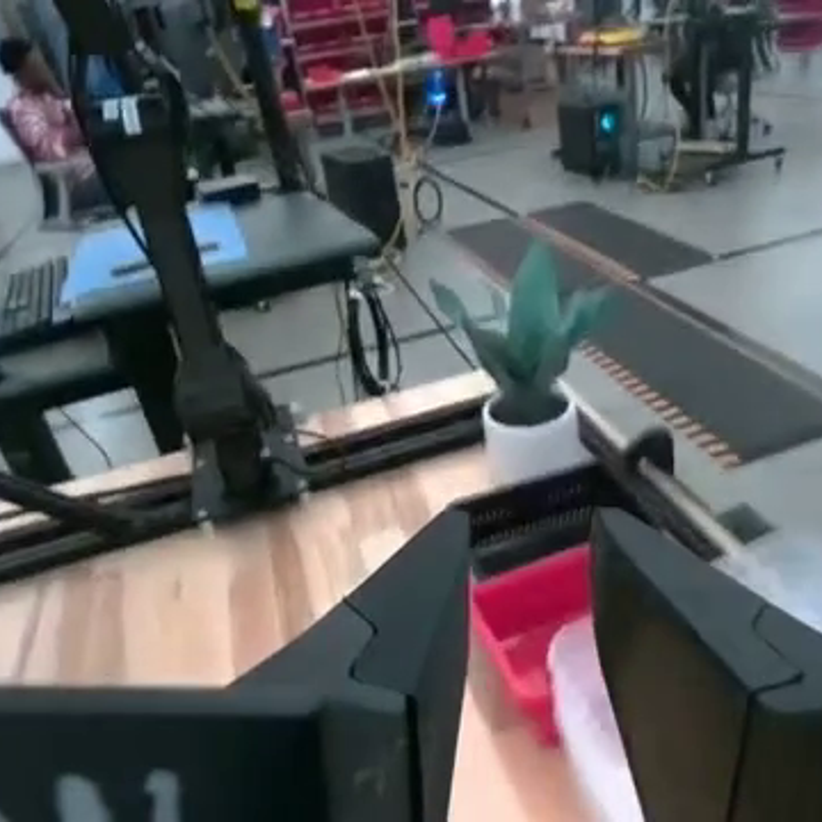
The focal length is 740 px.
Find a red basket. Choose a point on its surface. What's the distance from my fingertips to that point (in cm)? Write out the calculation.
Where the fingertips would meet: pixel (534, 541), depth: about 10.9 cm
Red basket: pixel (533, 597), depth: about 58.7 cm
Ahead = object depth - fingertip depth = 58.7 - 10.9 = 47.8 cm
Right of the fingertips: about 4.6 cm
Down from the fingertips: about 12.6 cm
Straight-line distance = sqrt(ahead^2 + right^2 + down^2) = sqrt(47.8^2 + 4.6^2 + 12.6^2) = 49.6 cm
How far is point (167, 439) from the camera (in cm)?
124.5
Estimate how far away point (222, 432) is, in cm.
76.5
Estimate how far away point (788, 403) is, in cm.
269.2
